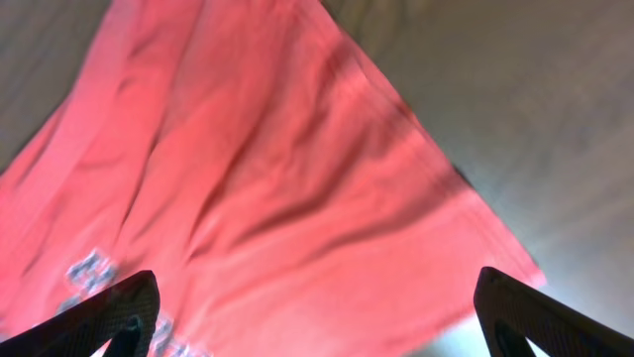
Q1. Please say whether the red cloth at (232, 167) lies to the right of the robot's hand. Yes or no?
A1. no

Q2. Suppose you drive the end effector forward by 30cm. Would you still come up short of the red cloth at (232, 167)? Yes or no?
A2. no

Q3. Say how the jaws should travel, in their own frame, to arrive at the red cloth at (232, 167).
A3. left by 7.4cm, down by 3.9cm, forward by 19.1cm

